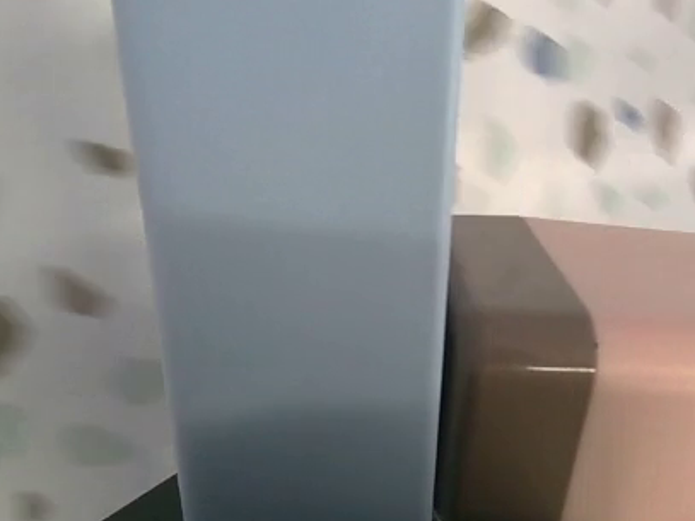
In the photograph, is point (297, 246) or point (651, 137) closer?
point (297, 246)

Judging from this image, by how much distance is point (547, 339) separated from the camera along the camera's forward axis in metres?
0.07

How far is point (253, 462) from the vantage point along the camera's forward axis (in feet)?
0.21

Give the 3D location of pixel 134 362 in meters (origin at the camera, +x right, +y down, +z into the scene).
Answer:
(-0.049, 0.023, 0.151)

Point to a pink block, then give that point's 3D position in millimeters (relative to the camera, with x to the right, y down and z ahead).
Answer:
(663,383), at (34, 13, 69)

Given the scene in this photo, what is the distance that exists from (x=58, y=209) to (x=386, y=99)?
0.338ft

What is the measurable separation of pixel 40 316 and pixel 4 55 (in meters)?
0.05

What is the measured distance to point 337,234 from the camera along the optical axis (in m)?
0.06

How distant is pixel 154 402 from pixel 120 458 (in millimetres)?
15

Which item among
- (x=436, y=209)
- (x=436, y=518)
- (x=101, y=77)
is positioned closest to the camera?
(x=436, y=209)

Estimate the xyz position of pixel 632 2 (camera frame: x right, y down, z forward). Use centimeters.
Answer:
(9.2, -8.3, 21.9)

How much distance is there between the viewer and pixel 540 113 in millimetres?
206

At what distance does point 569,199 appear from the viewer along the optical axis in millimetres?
222

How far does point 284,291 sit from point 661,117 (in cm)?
22.3

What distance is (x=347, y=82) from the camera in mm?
54

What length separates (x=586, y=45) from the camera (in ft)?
0.69

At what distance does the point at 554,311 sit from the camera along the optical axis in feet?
0.24

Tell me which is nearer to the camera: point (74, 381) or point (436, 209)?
point (436, 209)
